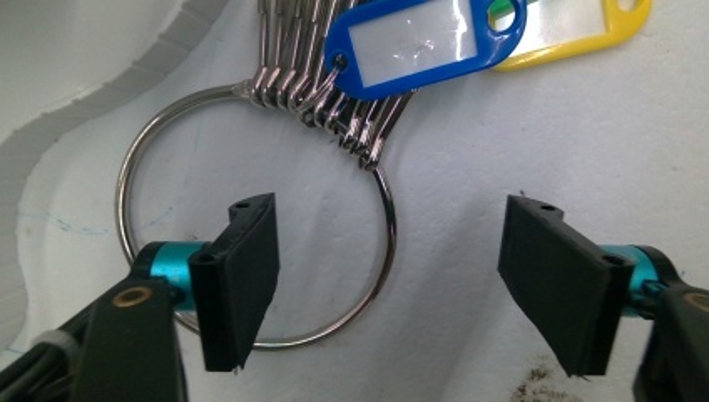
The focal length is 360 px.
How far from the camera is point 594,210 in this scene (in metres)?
0.108

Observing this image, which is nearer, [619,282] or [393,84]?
[619,282]

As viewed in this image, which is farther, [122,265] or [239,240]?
[122,265]

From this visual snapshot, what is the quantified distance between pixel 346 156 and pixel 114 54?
6.8 cm

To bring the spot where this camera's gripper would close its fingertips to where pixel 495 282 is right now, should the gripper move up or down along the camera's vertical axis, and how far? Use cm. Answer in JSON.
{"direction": "down", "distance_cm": 1.8}

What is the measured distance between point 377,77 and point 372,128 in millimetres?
17

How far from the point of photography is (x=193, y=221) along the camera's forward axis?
0.383 ft

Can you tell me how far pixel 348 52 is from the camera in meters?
0.086

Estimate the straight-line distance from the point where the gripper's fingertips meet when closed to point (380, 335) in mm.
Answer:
38

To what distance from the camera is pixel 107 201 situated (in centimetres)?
11.7

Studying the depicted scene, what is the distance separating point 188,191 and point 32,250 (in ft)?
0.199

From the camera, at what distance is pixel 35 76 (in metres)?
0.098

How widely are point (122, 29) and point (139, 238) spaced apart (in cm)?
6.3

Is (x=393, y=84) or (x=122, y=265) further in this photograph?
(x=122, y=265)

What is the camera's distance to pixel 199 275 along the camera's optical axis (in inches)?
2.44

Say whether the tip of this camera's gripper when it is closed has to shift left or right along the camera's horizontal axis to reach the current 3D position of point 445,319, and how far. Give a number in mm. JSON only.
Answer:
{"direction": "right", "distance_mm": 20}

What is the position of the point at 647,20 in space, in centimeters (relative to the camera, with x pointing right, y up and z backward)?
(7.9, 4.9, -9.7)

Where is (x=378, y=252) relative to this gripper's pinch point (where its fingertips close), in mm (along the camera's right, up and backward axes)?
(-2, -9, -1)

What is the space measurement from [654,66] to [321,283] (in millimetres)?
115

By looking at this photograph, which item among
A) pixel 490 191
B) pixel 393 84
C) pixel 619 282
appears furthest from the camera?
pixel 490 191

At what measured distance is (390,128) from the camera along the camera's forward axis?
10.4 cm

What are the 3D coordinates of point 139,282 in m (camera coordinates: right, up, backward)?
(-0.038, -0.014, -0.064)

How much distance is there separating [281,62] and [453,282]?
0.273 feet

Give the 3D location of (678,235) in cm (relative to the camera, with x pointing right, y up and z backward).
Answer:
(9.7, -1.0, -10.8)

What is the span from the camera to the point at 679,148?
0.338 ft

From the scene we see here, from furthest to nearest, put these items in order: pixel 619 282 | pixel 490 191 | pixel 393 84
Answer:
pixel 490 191, pixel 393 84, pixel 619 282

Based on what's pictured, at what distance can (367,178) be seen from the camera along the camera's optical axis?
0.363 feet
